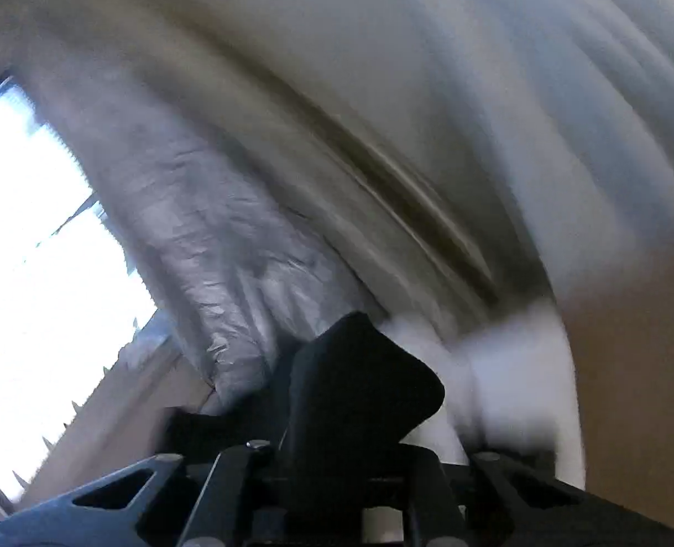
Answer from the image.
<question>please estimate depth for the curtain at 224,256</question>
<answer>0.823 m.</answer>
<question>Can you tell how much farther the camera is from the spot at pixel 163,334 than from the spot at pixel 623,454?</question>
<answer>0.562 m.</answer>
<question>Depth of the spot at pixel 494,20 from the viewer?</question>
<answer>0.494 m.</answer>
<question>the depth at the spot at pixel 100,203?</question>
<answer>0.785 m.</answer>
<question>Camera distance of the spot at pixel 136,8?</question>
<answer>0.801 m.</answer>
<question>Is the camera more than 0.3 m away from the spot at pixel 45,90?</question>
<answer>Yes.</answer>
